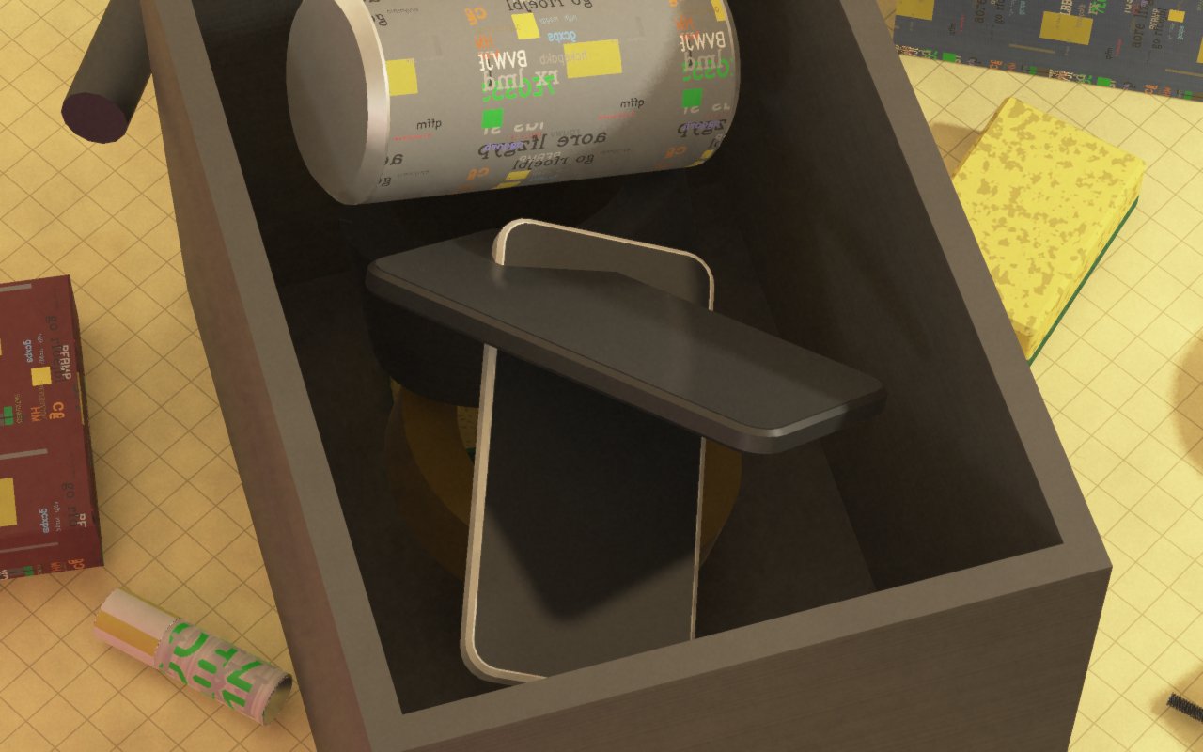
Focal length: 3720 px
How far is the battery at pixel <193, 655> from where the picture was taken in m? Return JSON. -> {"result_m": 1.19}
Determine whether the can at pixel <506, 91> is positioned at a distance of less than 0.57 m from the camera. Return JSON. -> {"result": false}
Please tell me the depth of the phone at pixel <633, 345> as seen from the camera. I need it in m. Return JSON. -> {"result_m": 1.04}
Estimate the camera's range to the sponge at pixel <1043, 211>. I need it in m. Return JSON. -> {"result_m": 1.27}
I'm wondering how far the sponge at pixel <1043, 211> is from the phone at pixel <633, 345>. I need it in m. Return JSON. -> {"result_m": 0.28}
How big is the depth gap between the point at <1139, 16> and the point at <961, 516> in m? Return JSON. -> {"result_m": 0.21}
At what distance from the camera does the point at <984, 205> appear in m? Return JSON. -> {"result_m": 1.27}
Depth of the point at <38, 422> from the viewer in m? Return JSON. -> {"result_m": 1.22}
